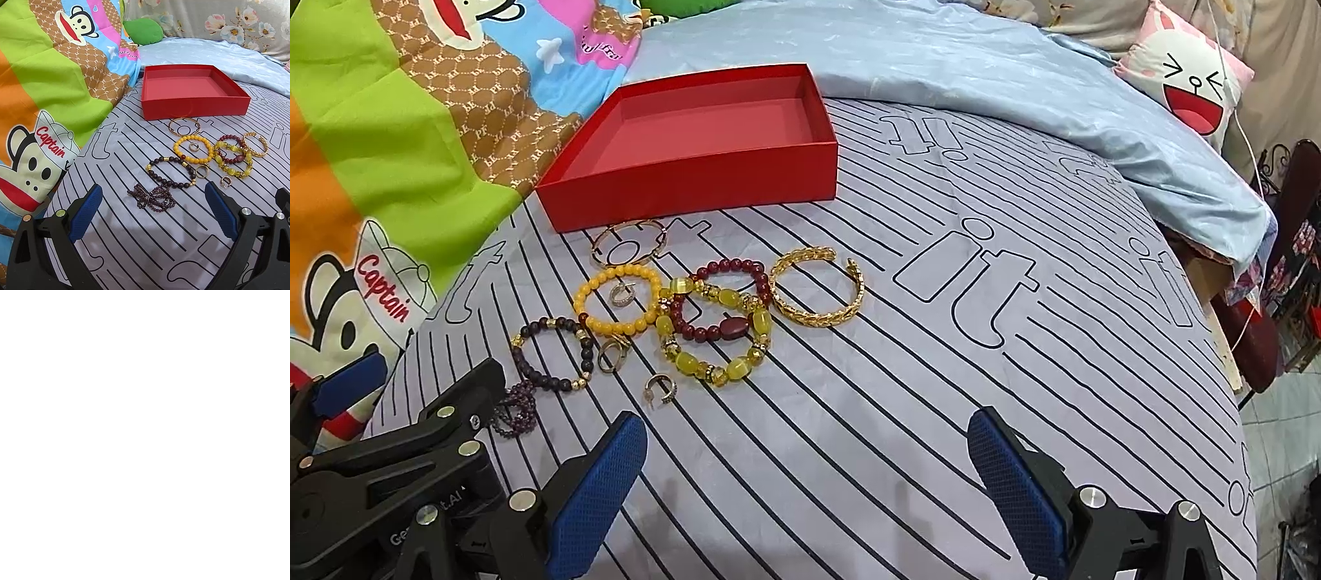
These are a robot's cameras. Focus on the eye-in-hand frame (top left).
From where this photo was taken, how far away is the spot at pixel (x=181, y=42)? 31.4 in
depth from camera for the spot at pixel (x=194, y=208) 6.2 in
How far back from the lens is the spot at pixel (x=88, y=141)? 10.6 in
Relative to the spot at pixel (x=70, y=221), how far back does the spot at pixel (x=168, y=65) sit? 13.3 in
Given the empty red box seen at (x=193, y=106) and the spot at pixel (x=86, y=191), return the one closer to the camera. the spot at pixel (x=86, y=191)
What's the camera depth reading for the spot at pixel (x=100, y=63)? 13.6 in
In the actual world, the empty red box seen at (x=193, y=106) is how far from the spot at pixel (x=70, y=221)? 10.5 in
